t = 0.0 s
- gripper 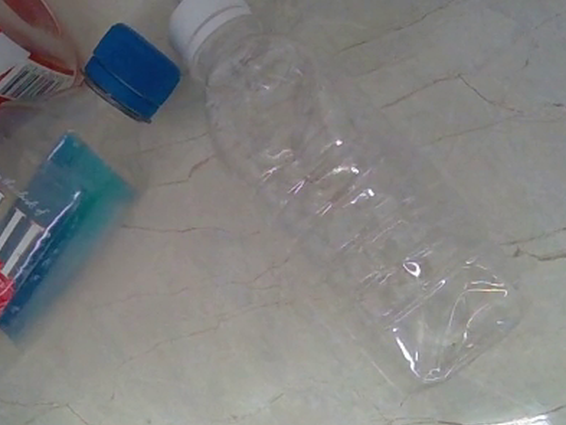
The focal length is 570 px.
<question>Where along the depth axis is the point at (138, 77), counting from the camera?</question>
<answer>The point at (138, 77) appears at a camera distance of 197 mm.</answer>
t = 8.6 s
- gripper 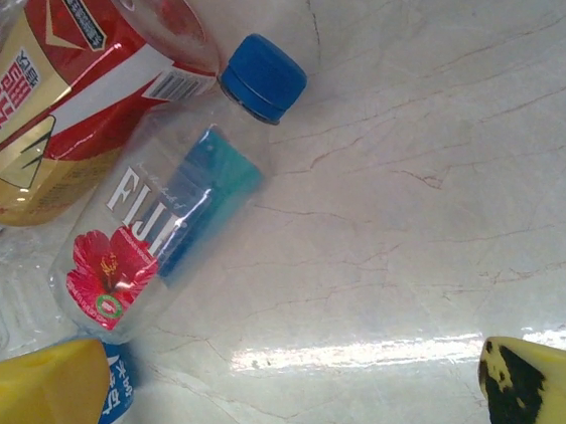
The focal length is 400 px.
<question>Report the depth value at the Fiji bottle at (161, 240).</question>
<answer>From the viewpoint of this photo, the Fiji bottle at (161, 240) is 162 mm away.</answer>
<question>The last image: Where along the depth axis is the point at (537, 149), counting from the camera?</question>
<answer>The distance between the camera and the point at (537, 149) comes out to 152 mm.</answer>
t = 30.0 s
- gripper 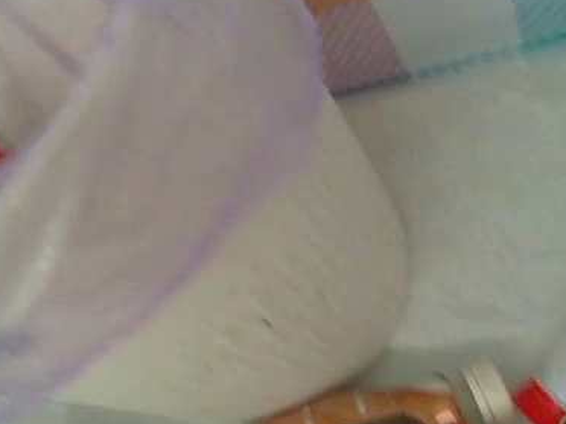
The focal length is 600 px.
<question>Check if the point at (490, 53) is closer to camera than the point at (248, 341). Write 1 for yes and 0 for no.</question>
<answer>0</answer>
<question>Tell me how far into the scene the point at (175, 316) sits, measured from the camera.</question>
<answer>The distance between the camera and the point at (175, 316) comes out to 212 mm.</answer>
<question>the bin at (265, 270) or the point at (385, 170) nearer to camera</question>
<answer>The bin at (265, 270) and the point at (385, 170) differ in depth, and the closer of them is the bin at (265, 270).</answer>
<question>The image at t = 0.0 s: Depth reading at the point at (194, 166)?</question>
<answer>The camera sees the point at (194, 166) at a depth of 236 mm.</answer>
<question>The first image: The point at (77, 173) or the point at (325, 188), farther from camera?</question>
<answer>Ranking the point at (77, 173) and the point at (325, 188) by depth, the farther comes out as the point at (325, 188).</answer>
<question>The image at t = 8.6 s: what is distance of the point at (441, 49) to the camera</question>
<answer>Measured from the camera, the point at (441, 49) is 159 mm away.</answer>
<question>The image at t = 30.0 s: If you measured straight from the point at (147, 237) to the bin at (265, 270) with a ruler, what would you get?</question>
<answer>The straight-line distance between the point at (147, 237) and the bin at (265, 270) is 73 mm.</answer>
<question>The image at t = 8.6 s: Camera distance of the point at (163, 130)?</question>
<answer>Relative to the camera, the point at (163, 130) sits at a depth of 155 mm.</answer>
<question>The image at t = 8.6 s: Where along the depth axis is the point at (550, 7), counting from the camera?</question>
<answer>The distance between the camera and the point at (550, 7) comes out to 143 mm.</answer>
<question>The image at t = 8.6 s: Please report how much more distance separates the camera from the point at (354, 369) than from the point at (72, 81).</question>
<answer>Subtracting the depth of the point at (72, 81) from that of the point at (354, 369) gives 43 mm.</answer>
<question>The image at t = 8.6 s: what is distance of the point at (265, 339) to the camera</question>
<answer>From the lens, the point at (265, 339) is about 213 mm away.</answer>
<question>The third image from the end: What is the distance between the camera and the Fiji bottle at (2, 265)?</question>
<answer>The camera is separated from the Fiji bottle at (2, 265) by 192 mm.</answer>
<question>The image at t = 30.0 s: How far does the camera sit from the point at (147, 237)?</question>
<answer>The point at (147, 237) appears at a camera distance of 178 mm.</answer>
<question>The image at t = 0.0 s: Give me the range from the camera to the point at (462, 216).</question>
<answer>The point at (462, 216) is at a depth of 221 mm.</answer>
